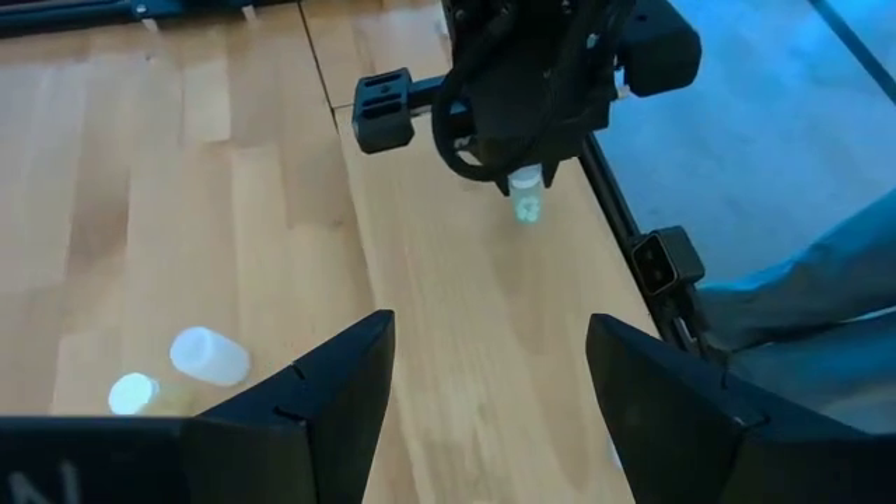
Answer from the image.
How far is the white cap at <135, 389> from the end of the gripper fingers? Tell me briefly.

The white cap at <135, 389> is 28.9 cm away.

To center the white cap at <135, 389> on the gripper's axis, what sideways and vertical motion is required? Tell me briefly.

Shift 21.6 cm left and 12.5 cm down.

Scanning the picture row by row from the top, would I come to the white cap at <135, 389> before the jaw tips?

No.

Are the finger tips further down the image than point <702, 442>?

No.

